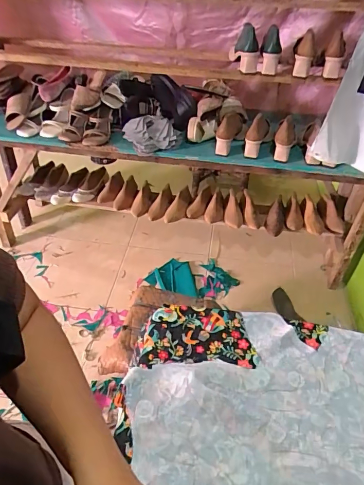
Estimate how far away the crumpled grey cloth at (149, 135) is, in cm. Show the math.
Edges: (133, 147), (184, 133)
True size: about 19.1 cm
Size in pixels = sqrt((184 - 133)^2 + (147 - 133)^2) = 53 px
Focal length: about 370 px
Depth = focal length * true size / size in pixels = 370 * 19.1 / 53 = 133.3 cm
